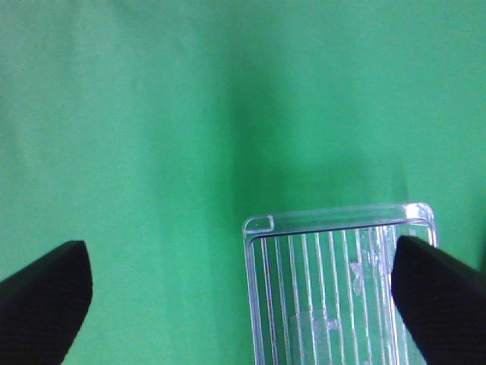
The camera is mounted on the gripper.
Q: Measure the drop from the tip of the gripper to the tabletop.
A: ~182 mm
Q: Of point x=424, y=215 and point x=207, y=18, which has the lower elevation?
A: Point x=207, y=18
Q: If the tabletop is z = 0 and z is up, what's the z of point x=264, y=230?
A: ~46 mm
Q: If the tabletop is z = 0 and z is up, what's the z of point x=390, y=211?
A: ~46 mm
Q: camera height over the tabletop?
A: ~302 mm
